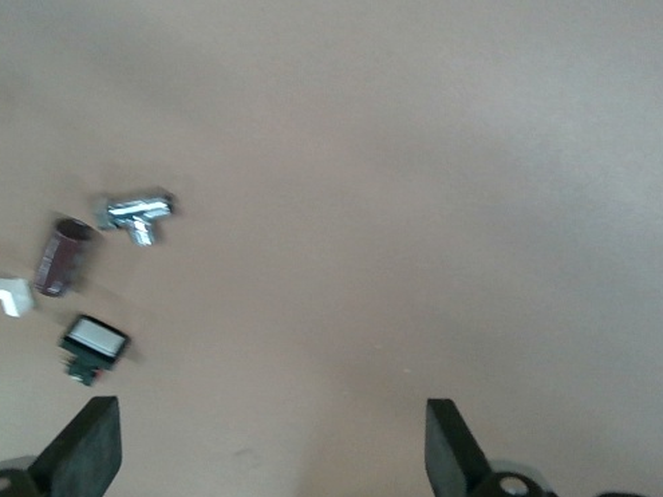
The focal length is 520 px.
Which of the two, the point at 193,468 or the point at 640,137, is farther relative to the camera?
the point at 193,468

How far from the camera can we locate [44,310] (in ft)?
1.476

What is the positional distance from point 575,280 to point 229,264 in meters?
0.282

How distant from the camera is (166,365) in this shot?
0.471 m

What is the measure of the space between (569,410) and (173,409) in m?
0.366

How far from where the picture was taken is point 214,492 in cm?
53.3

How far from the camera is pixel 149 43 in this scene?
359 millimetres

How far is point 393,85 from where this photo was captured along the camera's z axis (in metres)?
0.369

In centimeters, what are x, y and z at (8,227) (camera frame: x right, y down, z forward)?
(-27.0, -1.8, 41.8)

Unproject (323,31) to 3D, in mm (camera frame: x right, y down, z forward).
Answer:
(-6, -151, 355)

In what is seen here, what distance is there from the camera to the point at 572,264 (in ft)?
1.390

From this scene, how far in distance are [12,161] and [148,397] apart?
0.242 metres

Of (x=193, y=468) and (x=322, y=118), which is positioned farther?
(x=193, y=468)

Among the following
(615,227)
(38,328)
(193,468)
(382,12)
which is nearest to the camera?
(382,12)

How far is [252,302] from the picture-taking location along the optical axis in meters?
0.443

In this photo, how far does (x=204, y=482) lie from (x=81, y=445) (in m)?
0.455

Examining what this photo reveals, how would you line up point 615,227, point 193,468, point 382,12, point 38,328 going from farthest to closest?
1. point 193,468
2. point 38,328
3. point 615,227
4. point 382,12

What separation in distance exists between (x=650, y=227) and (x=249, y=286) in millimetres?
319

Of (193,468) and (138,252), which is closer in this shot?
(138,252)

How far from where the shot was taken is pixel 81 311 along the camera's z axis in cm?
45.0

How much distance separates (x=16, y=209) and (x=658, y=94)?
0.496 metres

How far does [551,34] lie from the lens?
0.354 meters

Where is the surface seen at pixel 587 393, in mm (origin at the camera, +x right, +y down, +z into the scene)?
(227, 128, 475)
